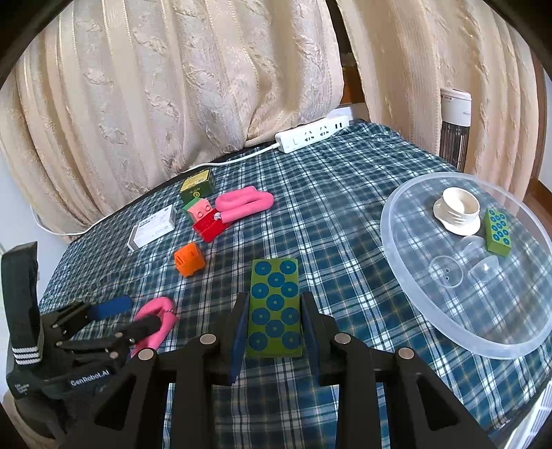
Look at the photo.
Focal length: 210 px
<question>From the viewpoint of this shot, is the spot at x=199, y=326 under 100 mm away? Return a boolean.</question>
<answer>False</answer>
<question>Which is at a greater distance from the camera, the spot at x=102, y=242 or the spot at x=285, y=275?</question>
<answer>The spot at x=102, y=242 is deeper.</answer>
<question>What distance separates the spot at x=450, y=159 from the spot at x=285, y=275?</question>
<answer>Around 673 mm.</answer>
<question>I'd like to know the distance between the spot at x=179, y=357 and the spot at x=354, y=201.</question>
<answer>Looks like 248 mm.</answer>
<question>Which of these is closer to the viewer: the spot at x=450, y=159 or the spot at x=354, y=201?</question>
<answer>Pretty sure it's the spot at x=354, y=201.</answer>
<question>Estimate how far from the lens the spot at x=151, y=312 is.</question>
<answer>Roughly 192 mm from the viewpoint.</answer>
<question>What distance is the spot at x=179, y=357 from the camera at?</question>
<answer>Estimated at 68 mm.</answer>
